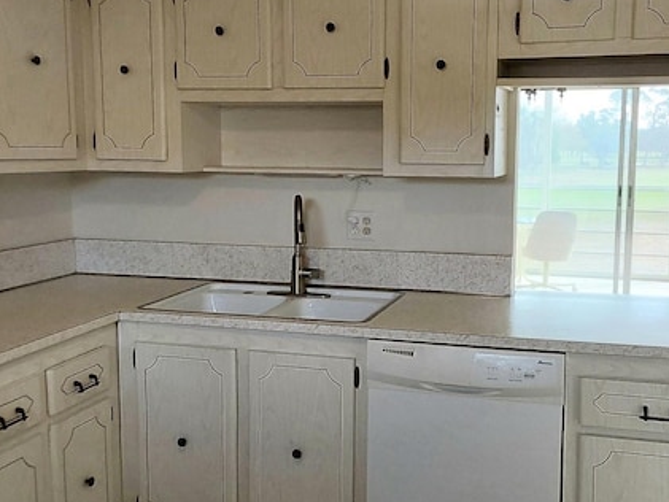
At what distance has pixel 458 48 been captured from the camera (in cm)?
249

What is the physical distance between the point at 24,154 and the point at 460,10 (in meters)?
1.53

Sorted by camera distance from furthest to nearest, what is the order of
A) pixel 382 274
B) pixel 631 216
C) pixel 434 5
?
pixel 631 216, pixel 382 274, pixel 434 5

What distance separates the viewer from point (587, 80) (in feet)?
7.72

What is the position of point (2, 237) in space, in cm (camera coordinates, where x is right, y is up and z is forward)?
(-125, 5, 300)

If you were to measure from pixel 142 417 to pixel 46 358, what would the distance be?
0.47 meters

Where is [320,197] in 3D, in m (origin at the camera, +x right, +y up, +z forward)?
(-0.05, 0.21, 3.04)

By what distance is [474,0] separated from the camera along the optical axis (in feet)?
8.07

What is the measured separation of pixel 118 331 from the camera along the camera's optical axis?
2.64 m

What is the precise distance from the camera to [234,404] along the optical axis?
256cm

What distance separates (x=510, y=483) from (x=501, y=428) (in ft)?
0.57

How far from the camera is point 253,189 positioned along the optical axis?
312cm

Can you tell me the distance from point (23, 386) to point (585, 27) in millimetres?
1981

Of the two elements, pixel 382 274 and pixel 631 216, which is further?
pixel 631 216

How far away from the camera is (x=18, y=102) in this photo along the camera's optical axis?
104 inches

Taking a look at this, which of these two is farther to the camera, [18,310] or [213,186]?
[213,186]

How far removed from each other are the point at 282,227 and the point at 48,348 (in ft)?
3.49

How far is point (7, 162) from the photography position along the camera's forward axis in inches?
103

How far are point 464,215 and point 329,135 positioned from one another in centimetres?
61

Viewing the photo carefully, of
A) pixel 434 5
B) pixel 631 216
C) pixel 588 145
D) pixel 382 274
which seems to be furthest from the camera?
pixel 588 145

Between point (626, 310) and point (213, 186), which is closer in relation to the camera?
point (626, 310)

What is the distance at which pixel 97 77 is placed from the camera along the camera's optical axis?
292cm

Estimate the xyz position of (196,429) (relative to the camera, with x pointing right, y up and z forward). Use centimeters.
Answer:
(-46, -60, 261)
